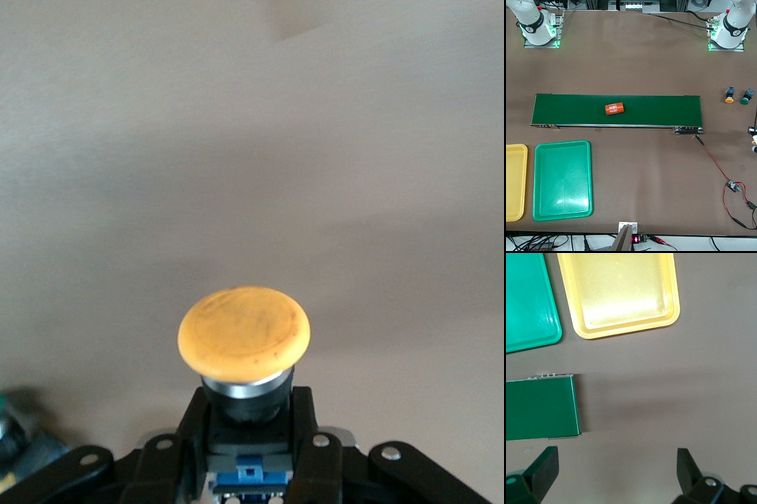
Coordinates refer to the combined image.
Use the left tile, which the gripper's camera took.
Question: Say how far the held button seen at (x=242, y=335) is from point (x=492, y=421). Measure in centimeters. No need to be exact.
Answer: Looks like 20 centimeters.

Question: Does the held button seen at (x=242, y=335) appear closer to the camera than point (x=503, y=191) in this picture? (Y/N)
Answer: Y

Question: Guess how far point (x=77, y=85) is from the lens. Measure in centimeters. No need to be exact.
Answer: It's roughly 19 centimeters from the lens.

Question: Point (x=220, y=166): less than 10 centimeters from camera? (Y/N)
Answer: N

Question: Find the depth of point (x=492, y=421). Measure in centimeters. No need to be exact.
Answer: 23 centimeters or so.

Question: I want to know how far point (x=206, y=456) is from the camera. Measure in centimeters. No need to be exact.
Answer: Approximately 13 centimeters.

